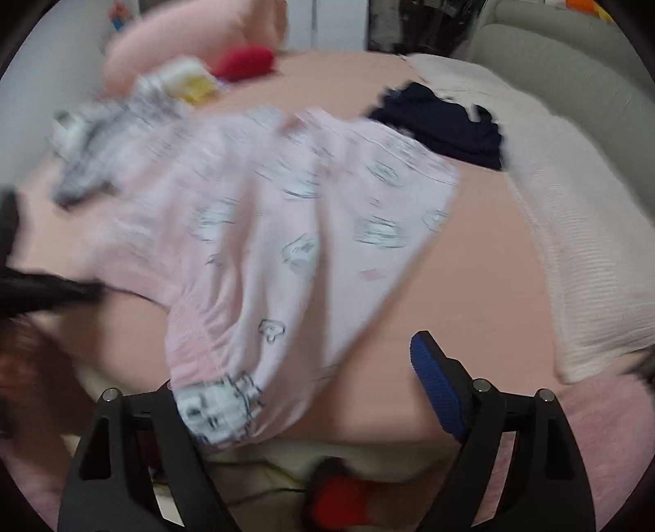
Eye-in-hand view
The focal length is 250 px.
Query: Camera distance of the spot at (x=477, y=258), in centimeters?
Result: 22.5cm or so.
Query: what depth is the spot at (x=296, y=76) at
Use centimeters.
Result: Its depth is about 57.3cm.
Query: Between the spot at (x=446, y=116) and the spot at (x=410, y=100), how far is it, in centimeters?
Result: It's about 6.7cm.
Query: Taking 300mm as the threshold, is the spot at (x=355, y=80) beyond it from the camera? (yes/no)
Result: Yes
